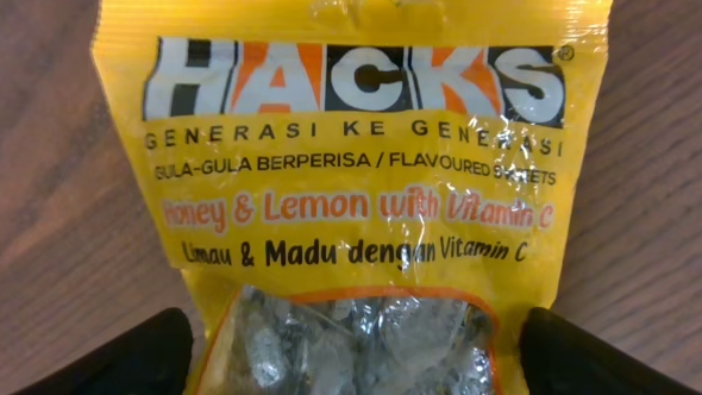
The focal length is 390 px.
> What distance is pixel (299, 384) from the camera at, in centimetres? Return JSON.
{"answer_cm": 7.2}
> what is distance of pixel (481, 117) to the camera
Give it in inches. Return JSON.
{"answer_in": 2.9}
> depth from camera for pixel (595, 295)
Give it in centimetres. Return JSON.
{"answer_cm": 9.8}
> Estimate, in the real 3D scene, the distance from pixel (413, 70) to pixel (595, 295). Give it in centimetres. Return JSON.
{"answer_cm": 7.5}
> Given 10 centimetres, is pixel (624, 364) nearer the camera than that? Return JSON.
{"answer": true}
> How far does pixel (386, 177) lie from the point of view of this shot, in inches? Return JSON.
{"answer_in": 2.8}
